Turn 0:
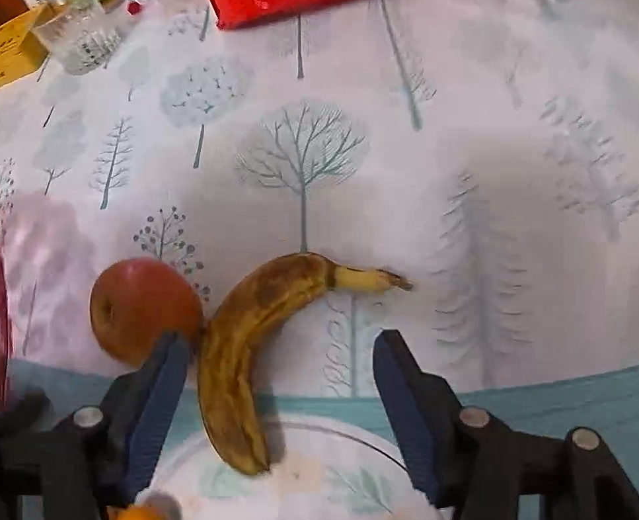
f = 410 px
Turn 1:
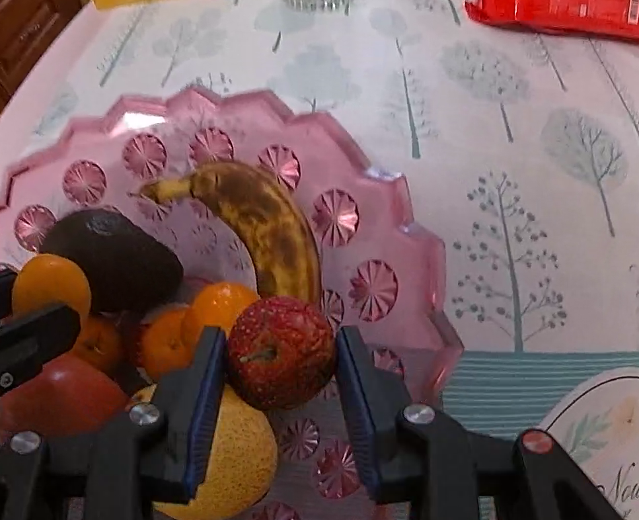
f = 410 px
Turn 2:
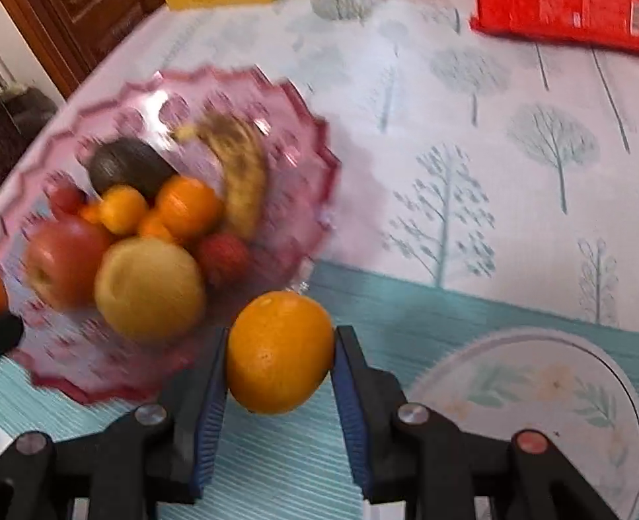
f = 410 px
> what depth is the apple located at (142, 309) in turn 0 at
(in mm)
201 millimeters.
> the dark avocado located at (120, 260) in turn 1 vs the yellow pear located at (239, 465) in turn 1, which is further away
The dark avocado.
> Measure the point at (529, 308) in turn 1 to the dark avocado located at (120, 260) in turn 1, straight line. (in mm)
242 millimeters.
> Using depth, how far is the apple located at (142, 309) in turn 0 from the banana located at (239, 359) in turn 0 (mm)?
59 millimeters.
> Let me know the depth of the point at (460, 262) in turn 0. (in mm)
244 millimeters.
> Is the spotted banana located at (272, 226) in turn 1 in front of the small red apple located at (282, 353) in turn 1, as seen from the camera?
Nope.
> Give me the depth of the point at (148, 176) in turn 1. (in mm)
228 millimeters.
